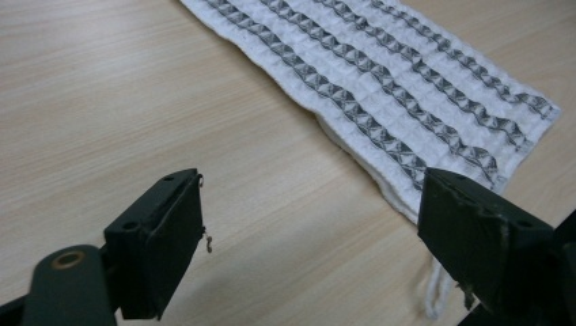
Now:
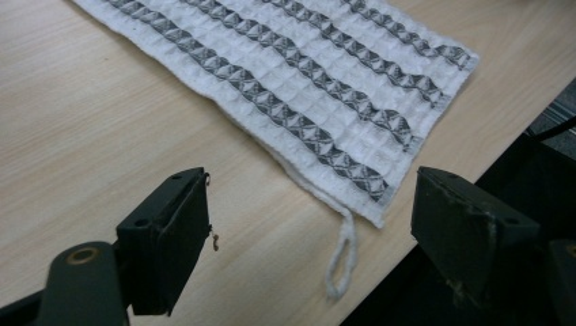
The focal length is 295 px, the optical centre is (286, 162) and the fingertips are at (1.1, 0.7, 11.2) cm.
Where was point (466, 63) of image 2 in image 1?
[549, 113]
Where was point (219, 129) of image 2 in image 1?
[317, 143]
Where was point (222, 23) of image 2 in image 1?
[320, 43]
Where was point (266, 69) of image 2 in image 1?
[366, 93]
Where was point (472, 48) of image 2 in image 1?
[551, 99]
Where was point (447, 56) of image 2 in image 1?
[530, 104]
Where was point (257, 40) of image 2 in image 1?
[354, 64]
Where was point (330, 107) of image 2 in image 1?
[425, 138]
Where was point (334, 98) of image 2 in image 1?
[427, 129]
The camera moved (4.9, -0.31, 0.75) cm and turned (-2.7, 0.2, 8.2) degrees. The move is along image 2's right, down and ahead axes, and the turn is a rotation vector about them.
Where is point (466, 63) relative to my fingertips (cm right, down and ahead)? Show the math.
Match in image 1: (549, 113)
Lens distortion: small
Without the rotation = (549, 113) rotated by (2.7, -0.2, -8.2) degrees = (540, 61)
Shift in x = 540 - 466 = 74 px
Pixels from centre = 540 - 286 = 254 px
Depth = (focal length · move right - pixels from centre · move ahead) / shift = (295 · 4.9 - 254 · 0.75) / 74 = (1445.5 - 190.5) / 74 = 1255 / 74 = 17.0 cm
Right of the camera ≈ 10.5 cm
Down from the camera ≈ -5.8 cm
Offset = (right, down, depth) - fingertips = (10.5, -5.8, 17.0) - (1.1, 0.7, 11.2) = (9.4, -6.5, 5.8) cm
Is that point where the fingertips would close? no
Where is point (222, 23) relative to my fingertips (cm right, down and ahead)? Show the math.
Match in image 1: (320, 43)
Lens distortion: small
Without the rotation = (320, 43) rotated by (2.7, -0.2, -8.2) degrees = (301, 23)
Shift in x = 301 - 222 = 79 px
Pixels from centre = 301 - 286 = 15 px
Depth = (focal length · move right - pixels from centre · move ahead) / shift = (295 · 4.9 - 15 · 0.75) / 79 = (1445.5 - 11.25) / 79 = 1434.25 / 79 = 18.2 cm
Right of the camera = (x - centre x) · depth / focal length = (222 - 286) · 18.2 / 295 = -3.9 cm
Down from the camera = (y - centre y) · depth / focal length = (23 - 162) · 18.2 / 295 = -8.6 cm
Offset = (right, down, depth) - fingertips = (-3.9, -8.6, 18.2) - (1.1, 0.7, 11.2) = (-5.0, -9.3, 7.0) cm
Is that point where the fingertips would close? no
